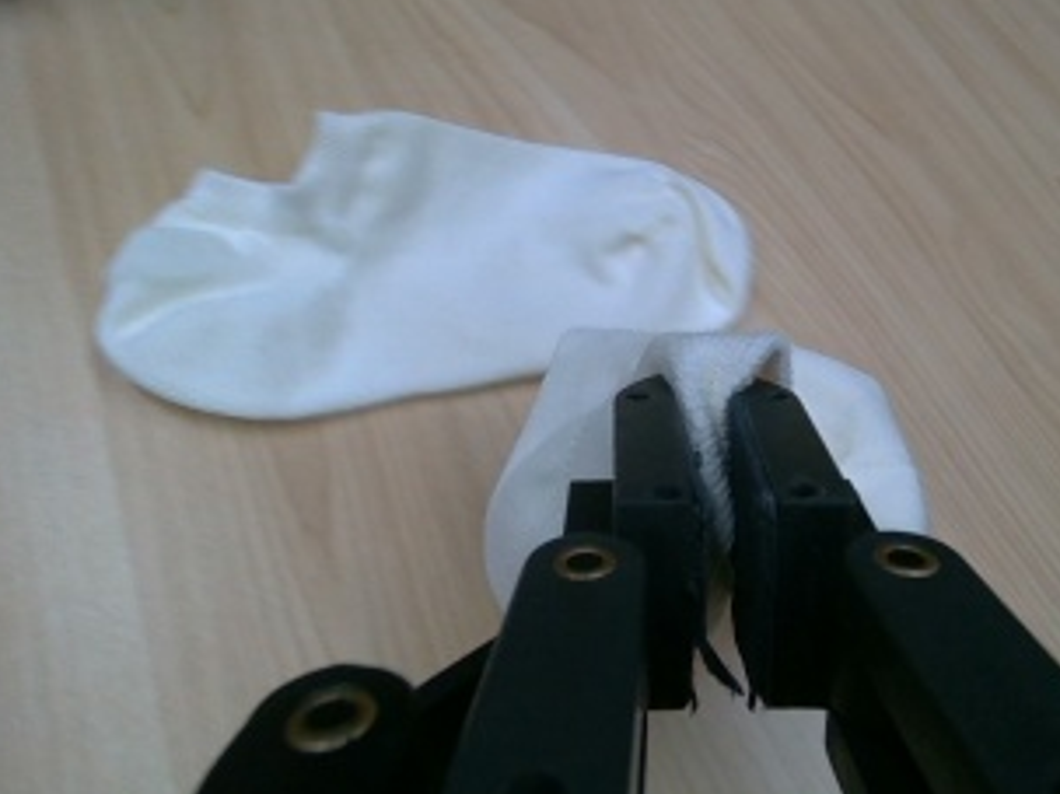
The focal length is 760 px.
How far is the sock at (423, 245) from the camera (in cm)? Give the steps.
Real size ≈ 18.1 cm
Edge pixels: (103, 306), (711, 192)
Apparent size = √((711 − 103)² + (306 − 192)²) = 619 px
Distance from the camera = focal length × real size / apparent size = 760 × 18.1 / 619 = 22.2 cm
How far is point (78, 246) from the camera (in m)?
0.20
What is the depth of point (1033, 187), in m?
0.30
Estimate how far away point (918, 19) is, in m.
0.34
